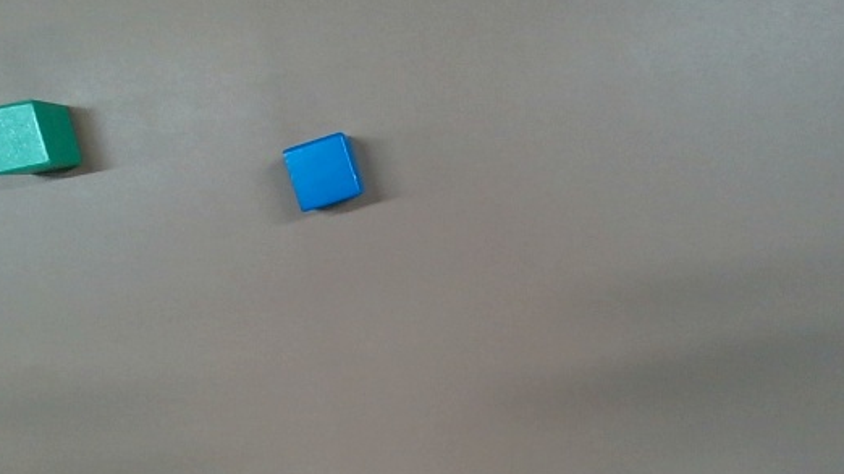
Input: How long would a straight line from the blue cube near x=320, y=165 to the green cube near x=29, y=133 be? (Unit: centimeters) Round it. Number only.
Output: 23
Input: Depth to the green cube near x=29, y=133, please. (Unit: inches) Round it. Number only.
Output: 19
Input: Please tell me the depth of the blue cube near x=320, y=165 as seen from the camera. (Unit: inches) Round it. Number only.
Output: 19
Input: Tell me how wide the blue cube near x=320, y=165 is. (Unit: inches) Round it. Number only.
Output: 2
